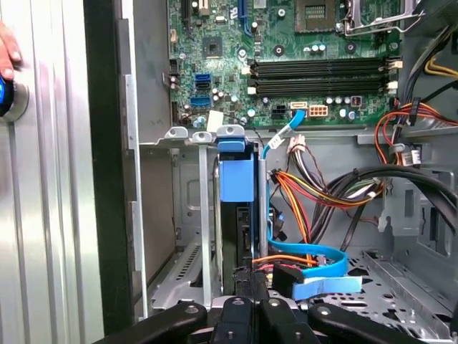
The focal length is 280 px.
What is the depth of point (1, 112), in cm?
33.5
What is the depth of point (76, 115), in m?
0.353
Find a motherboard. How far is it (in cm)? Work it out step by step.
Location: (255, 61)
Edge pixels: (170, 64), (401, 64)
Apparent size = 401 - 170 = 231 px
True size ≈ 23.8 cm
Distance from the camera = focal length * true size / apparent size = 280 * 23.8 / 231 = 28.8 cm
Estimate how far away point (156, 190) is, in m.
0.279
